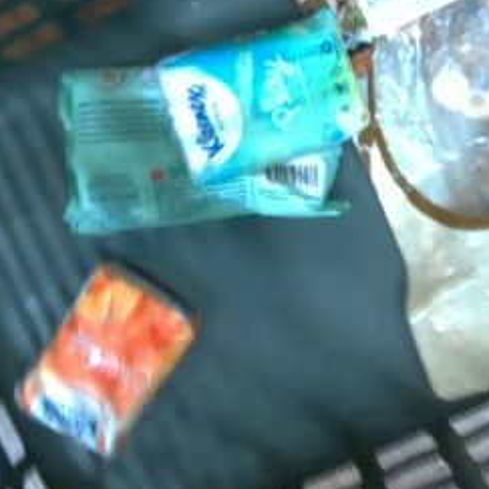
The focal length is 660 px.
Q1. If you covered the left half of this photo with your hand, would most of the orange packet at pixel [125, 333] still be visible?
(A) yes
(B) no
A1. (B) no

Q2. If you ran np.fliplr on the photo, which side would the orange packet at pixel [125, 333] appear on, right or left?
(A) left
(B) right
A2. (B) right

